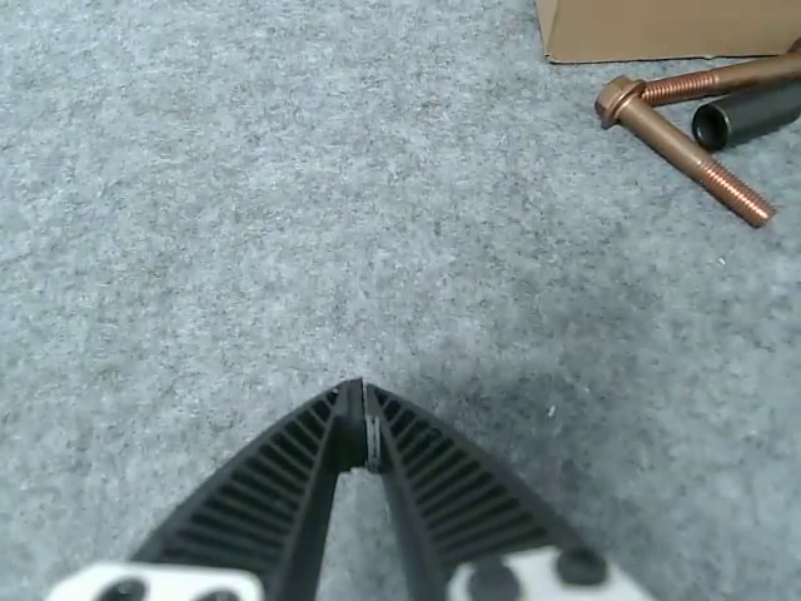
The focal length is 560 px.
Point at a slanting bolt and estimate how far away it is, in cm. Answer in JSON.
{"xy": [682, 150], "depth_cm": 20.4}
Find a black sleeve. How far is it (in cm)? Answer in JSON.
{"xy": [745, 115], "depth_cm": 20.2}
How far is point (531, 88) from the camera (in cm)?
23.4
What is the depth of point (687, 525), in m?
0.156
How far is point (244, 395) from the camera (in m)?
0.179
